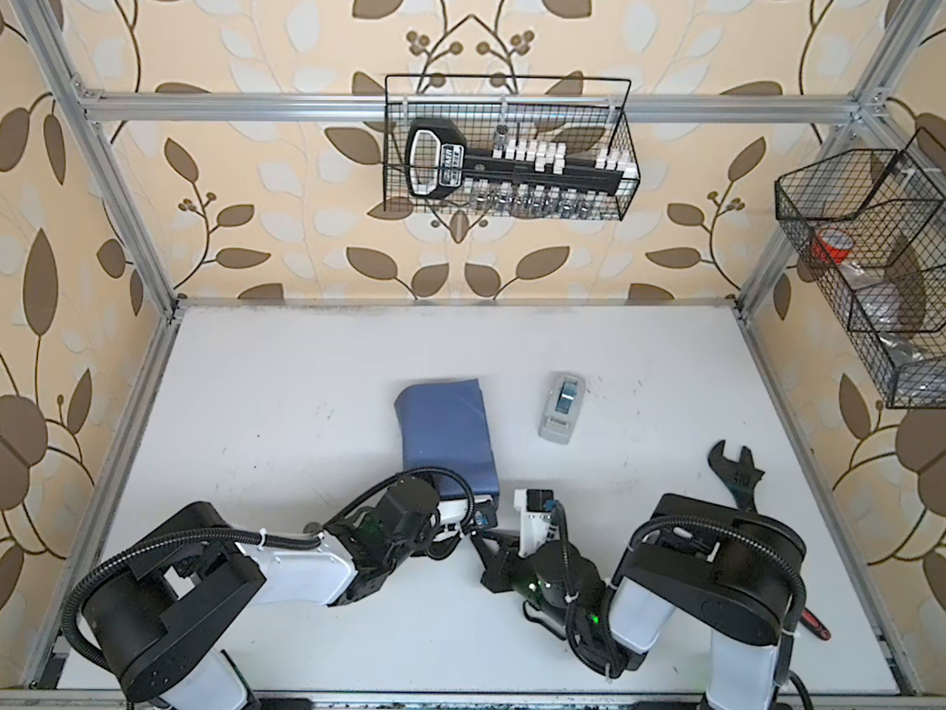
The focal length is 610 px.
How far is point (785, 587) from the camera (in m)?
0.494
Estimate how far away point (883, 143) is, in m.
0.872
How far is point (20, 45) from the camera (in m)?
0.843
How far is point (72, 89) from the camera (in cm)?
90.5
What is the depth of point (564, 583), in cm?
69.3
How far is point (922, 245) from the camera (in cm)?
79.1
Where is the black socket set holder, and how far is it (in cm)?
(440, 165), 85.8 cm
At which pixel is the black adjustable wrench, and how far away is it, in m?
(740, 477), 0.967 m
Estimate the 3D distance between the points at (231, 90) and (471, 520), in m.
0.724
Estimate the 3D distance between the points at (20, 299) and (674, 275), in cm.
111.7
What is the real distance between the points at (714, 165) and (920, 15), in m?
0.304
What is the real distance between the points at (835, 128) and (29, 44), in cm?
120.2
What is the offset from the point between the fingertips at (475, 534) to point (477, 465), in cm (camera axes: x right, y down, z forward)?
0.7, -9.7, 3.0
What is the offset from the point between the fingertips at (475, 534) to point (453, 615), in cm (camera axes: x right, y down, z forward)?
-3.5, 9.8, -5.5
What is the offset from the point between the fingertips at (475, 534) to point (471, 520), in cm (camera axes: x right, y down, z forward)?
-1.6, -5.5, -13.3
